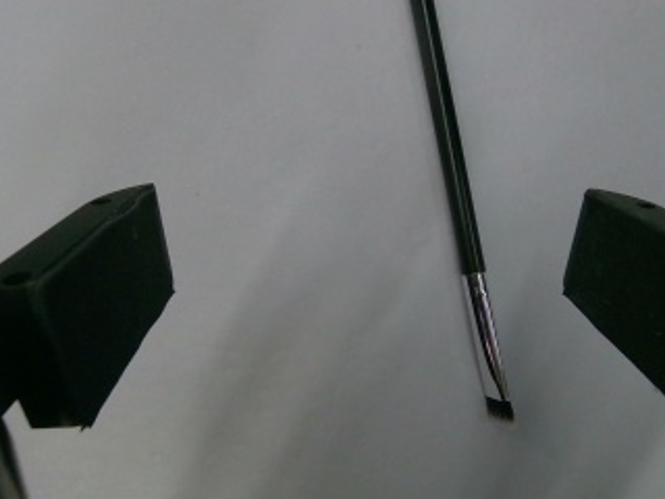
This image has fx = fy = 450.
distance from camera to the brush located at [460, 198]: 146 mm
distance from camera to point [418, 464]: 148 mm
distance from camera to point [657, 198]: 143 mm
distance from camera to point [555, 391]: 145 mm
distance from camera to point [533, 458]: 145 mm
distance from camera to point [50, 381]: 64 mm
